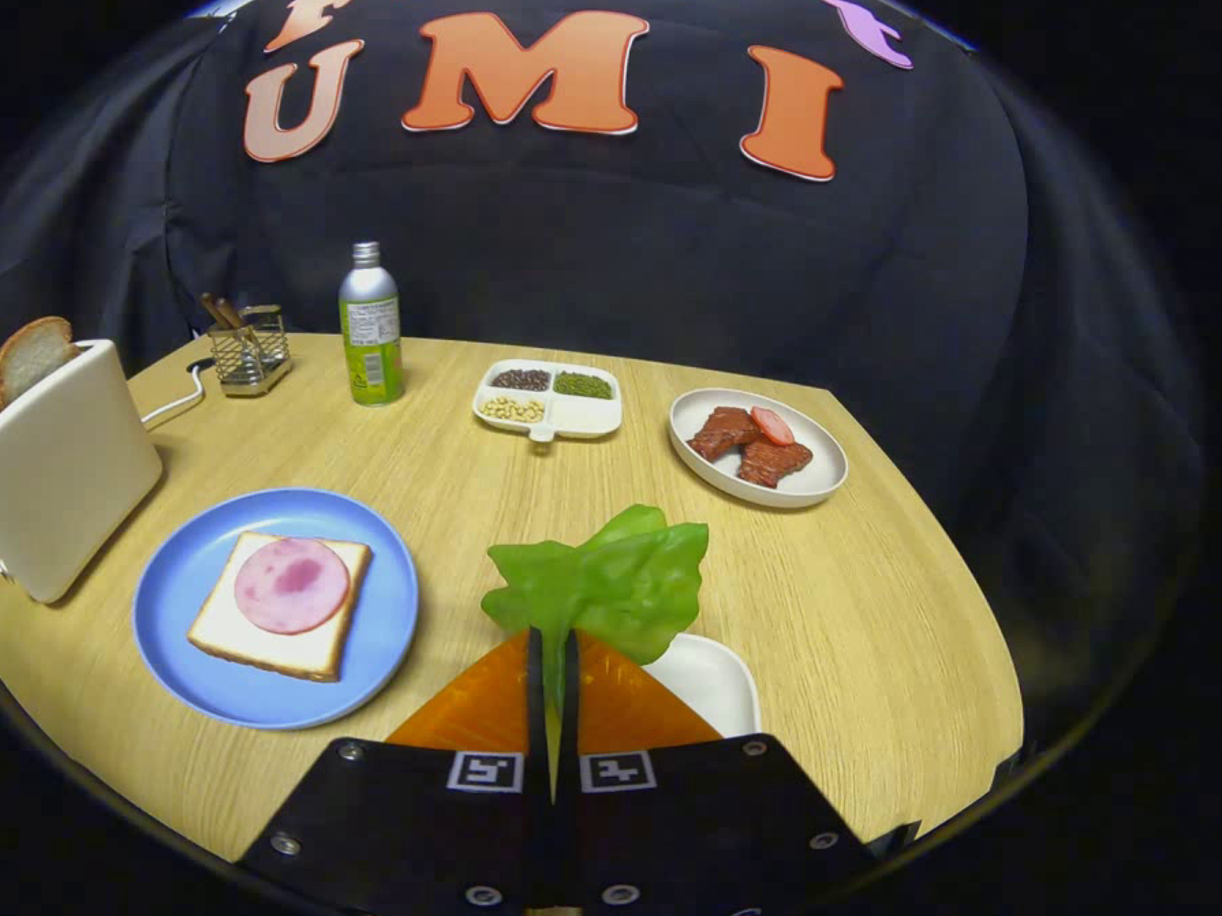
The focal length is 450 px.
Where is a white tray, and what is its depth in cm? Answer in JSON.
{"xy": [576, 415], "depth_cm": 47.4}
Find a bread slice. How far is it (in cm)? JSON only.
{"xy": [303, 654], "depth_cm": 19.9}
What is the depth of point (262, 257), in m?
0.683
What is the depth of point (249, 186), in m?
0.568
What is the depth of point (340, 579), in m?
0.249
